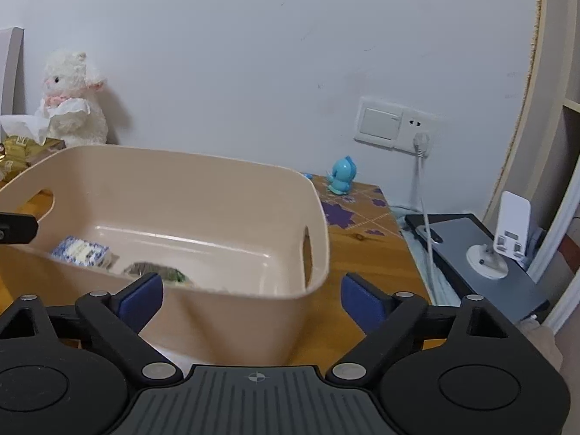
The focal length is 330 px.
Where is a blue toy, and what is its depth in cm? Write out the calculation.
Location: (343, 173)
Endpoints: (334, 193), (349, 156)
Size in pixels = sqrt((349 - 334)^2 + (193 - 156)^2) = 40 px
Physical size ≈ 7.3 cm
Depth = focal length * physical size / size in pixels = 330 * 7.3 / 40 = 60.2 cm
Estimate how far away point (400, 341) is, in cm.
6.7
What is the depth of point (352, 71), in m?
0.551
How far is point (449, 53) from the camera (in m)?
0.503
